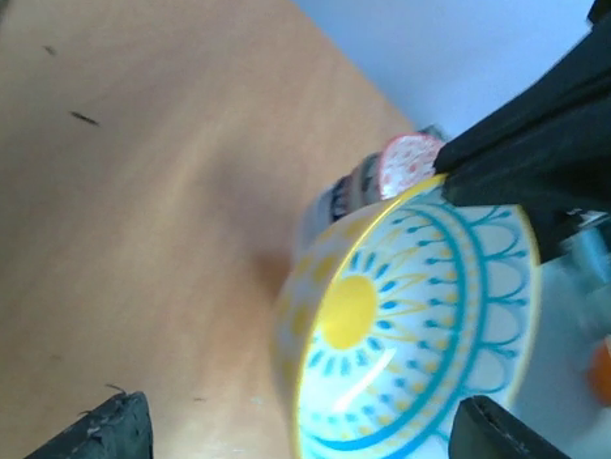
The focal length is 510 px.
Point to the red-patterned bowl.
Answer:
(407, 162)

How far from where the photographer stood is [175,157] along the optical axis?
1.241 ft

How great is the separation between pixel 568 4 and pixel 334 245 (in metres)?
0.719

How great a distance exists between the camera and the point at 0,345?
228 millimetres

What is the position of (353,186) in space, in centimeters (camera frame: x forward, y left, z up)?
(32.8, -3.0, 2.7)

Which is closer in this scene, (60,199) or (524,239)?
(524,239)

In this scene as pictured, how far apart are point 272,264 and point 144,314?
124 millimetres

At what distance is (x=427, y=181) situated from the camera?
0.504 feet

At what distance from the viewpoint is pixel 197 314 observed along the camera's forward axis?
31.6cm

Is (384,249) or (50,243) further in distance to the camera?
(50,243)

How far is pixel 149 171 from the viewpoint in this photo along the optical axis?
0.352 metres

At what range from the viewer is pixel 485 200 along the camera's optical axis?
15.8 cm

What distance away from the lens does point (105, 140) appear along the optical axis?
0.338 m

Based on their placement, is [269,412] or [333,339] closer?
[333,339]

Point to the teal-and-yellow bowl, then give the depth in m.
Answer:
(405, 352), 0.215 m

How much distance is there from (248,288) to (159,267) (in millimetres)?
69

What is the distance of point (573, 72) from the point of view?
14.4 centimetres

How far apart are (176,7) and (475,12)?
0.436 metres

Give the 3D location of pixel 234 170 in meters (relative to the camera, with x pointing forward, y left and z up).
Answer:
(0.420, 0.059, 0.048)
